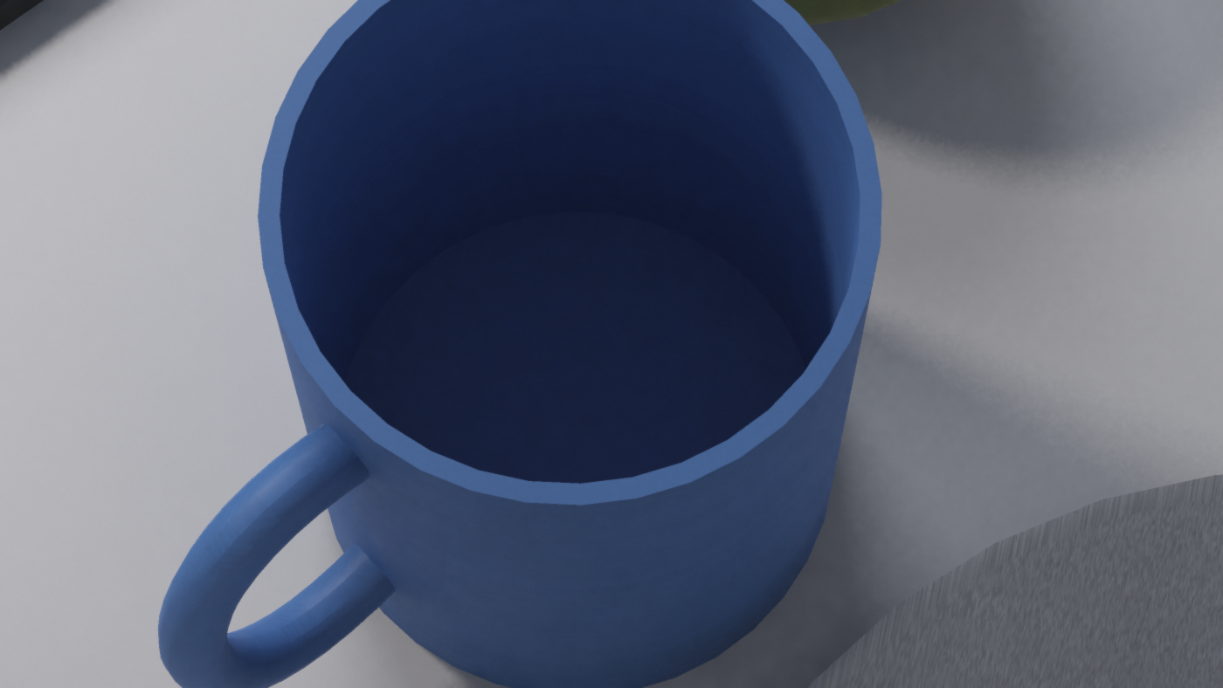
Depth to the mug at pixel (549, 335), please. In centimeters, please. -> Approximately 61.0 cm
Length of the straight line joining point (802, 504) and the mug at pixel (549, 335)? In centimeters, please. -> Approximately 7.6 cm
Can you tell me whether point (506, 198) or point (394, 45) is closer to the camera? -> Point (394, 45)
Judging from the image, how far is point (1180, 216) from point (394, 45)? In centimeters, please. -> Approximately 16.0 cm
